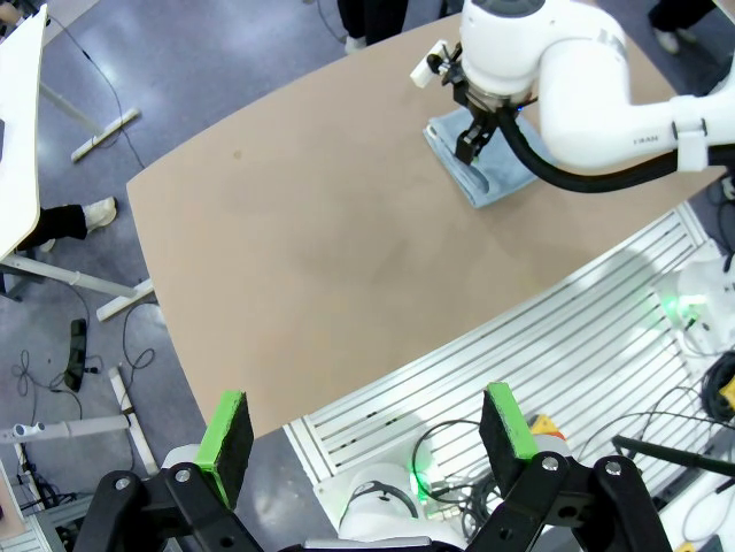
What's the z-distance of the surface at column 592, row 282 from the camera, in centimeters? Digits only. 78
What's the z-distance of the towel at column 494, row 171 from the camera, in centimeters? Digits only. 70
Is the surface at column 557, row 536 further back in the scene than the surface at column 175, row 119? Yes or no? no
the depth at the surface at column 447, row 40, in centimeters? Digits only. 77
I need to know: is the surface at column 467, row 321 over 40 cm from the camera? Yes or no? yes
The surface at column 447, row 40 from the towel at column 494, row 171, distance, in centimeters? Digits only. 33
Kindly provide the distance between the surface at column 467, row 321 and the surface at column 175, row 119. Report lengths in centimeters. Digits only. 188
